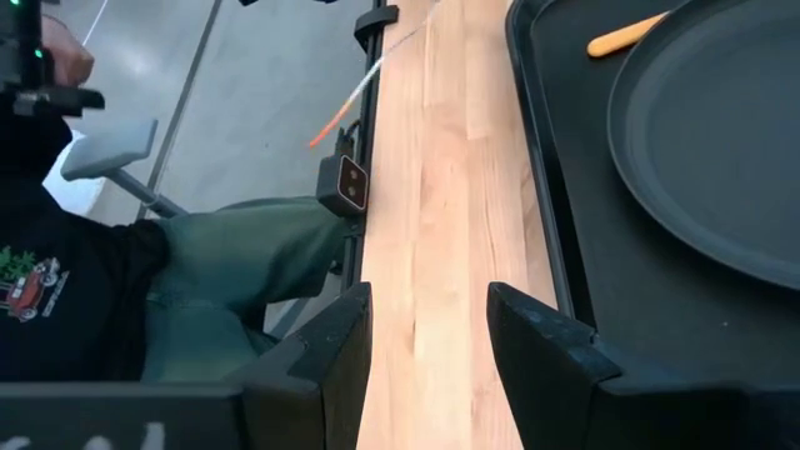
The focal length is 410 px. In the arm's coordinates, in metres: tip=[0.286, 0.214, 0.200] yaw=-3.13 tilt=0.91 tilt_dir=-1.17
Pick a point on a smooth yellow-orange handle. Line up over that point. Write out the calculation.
Smooth yellow-orange handle: pixel (615, 36)
Spot straight below the gripper: (543, 377)
Error right in the image ≈ 0.104 m
Error up in the image ≈ 0.277 m
Image right, in the arm's axes = (cos(yaw), sin(yaw)) = (cos(-3.13), sin(-3.13)) = (-1.000, -0.012)
Image up, in the arm's axes = (-sin(yaw), cos(yaw)) = (0.012, -1.000)
Move = error right × image right + error up × image up = 0.104 × (-1.000, -0.012) + 0.277 × (0.012, -1.000) = (-0.101, -0.278) m
New position = tip + move = (0.286, 0.214) + (-0.101, -0.278) = (0.185, -0.064) m
Distance to move = √((-0.101)² + (-0.278)²) = 0.296 m
Lined up before moving (within 0.02 m)? 0.296 ≥ 0.02, so no
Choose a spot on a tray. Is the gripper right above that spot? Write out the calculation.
Tray: pixel (679, 310)
Spot straight below the gripper: (543, 377)
Error right in the image ≈ 0.090 m
Error up in the image ≈ 0.037 m
Image right, in the arm's axes = (cos(yaw), sin(yaw)) = (cos(-3.13), sin(-3.13)) = (-1.000, -0.012)
Image up, in the arm's axes = (-sin(yaw), cos(yaw)) = (0.012, -1.000)
Move = error right × image right + error up × image up = 0.090 × (-1.000, -0.012) + 0.037 × (0.012, -1.000) = (-0.090, -0.038) m
New position = tip + move = (0.286, 0.214) + (-0.090, -0.038) = (0.196, 0.176) m
Distance to move = √((-0.090)² + (-0.038)²) = 0.098 m
Lined up (within 0.02 m)? 0.098 ≥ 0.02, so no
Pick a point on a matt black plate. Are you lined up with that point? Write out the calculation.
Matt black plate: pixel (704, 106)
Spot straight below the gripper: (543, 377)
Error right in the image ≈ 0.143 m
Error up in the image ≈ 0.182 m
Image right, in the arm's axes = (cos(yaw), sin(yaw)) = (cos(-3.13), sin(-3.13)) = (-1.000, -0.012)
Image up, in the arm's axes = (-sin(yaw), cos(yaw)) = (0.012, -1.000)
Move = error right × image right + error up × image up = 0.143 × (-1.000, -0.012) + 0.182 × (0.012, -1.000) = (-0.141, -0.184) m
New position = tip + move = (0.286, 0.214) + (-0.141, -0.184) = (0.145, 0.030) m
Distance to move = √((-0.141)² + (-0.184)²) = 0.232 m
Lined up (within 0.02 m)? 0.232 ≥ 0.02, so no
